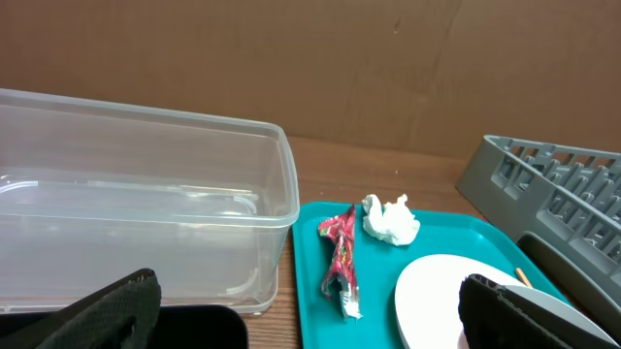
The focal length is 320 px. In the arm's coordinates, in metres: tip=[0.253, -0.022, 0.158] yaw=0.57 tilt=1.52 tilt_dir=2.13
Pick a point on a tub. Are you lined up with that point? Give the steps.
Tub: at (147, 195)
Where the gripper would land if lowered vertically: below the picture
Error right in the picture: about -0.164 m
Error up in the picture: about 0.248 m
Picture right, in the arm's axes = (cos(yaw), sin(yaw)) = (cos(0.57), sin(0.57)) = (0.842, 0.540)
Picture up, in the arm's axes = (-sin(yaw), cos(yaw)) = (-0.540, 0.842)
Move = error right * picture right + error up * picture up = -0.164 * (0.842, 0.540) + 0.248 * (-0.540, 0.842) = (-0.272, 0.120) m
Target = tip + move = (0.253, -0.022) + (-0.272, 0.120) = (-0.019, 0.098) m
Distance to move = sqrt((-0.272)^2 + 0.120^2) = 0.297 m
Lined up (within 0.02 m)? 0.297 >= 0.02, so no
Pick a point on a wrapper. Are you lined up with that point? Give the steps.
Wrapper: at (342, 254)
Where the gripper would land if lowered vertically: below the picture
Error right in the picture: about 0.058 m
Error up in the picture: about 0.157 m
Picture right, in the arm's axes = (cos(yaw), sin(yaw)) = (cos(0.57), sin(0.57)) = (0.842, 0.540)
Picture up, in the arm's axes = (-sin(yaw), cos(yaw)) = (-0.540, 0.842)
Move = error right * picture right + error up * picture up = 0.058 * (0.842, 0.540) + 0.157 * (-0.540, 0.842) = (-0.036, 0.164) m
Target = tip + move = (0.253, -0.022) + (-0.036, 0.164) = (0.217, 0.142) m
Distance to move = sqrt((-0.036)^2 + 0.164^2) = 0.168 m
Lined up (within 0.02 m)? 0.168 >= 0.02, so no
